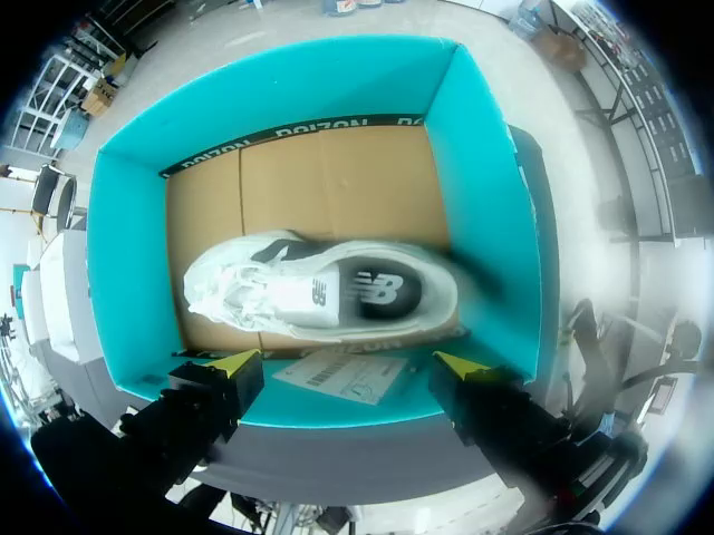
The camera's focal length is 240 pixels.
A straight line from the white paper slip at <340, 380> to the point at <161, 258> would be 29.7 centimeters long.
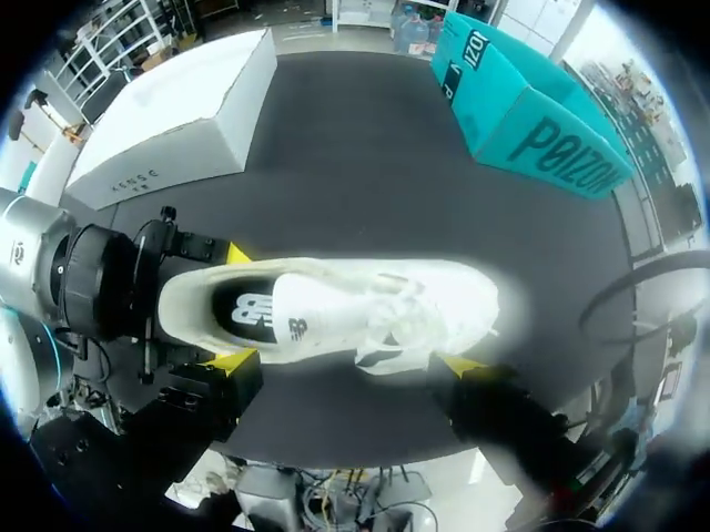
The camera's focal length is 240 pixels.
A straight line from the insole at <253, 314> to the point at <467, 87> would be 40.7 centimeters long.
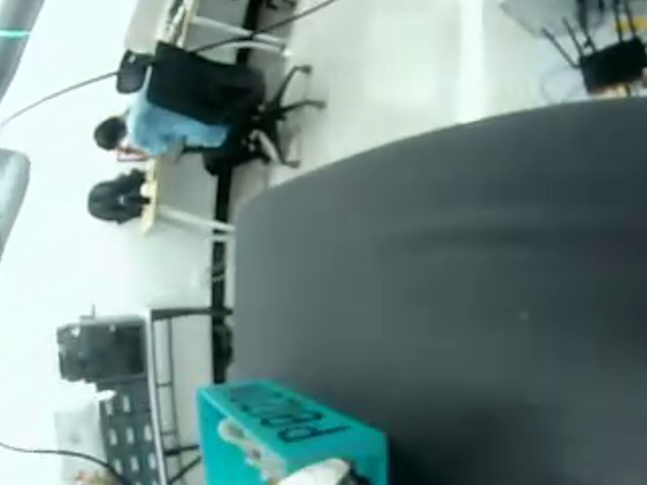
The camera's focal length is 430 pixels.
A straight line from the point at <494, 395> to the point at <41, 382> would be 323.3 centimeters long.
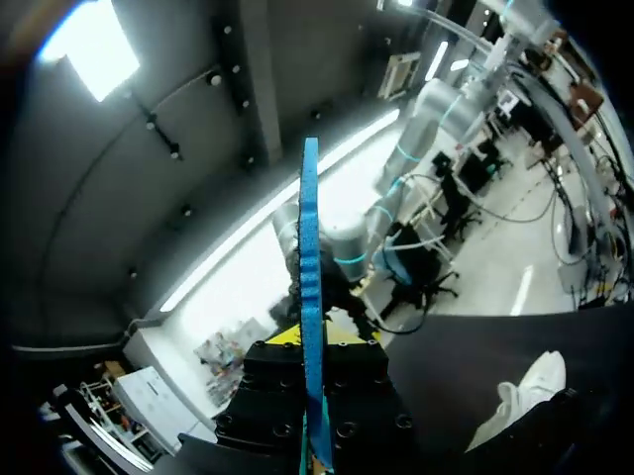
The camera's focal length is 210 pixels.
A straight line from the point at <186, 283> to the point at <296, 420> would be 327.8 centimeters long.
